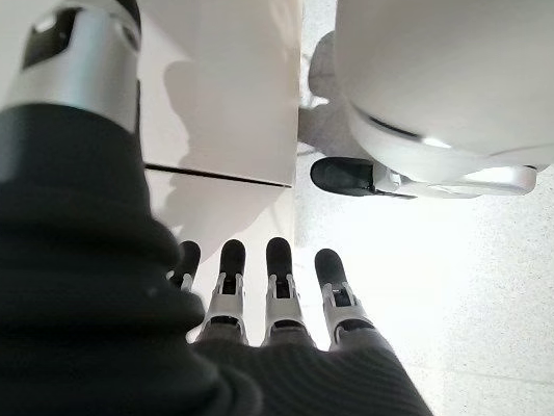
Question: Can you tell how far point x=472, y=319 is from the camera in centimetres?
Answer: approx. 56.9 cm

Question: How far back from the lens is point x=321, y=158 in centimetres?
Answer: approx. 55.8 cm

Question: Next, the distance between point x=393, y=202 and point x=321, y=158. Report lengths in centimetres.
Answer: approx. 13.7 cm

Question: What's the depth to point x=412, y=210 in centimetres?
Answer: approx. 56.1 cm

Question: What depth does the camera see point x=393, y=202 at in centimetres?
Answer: approx. 56.4 cm

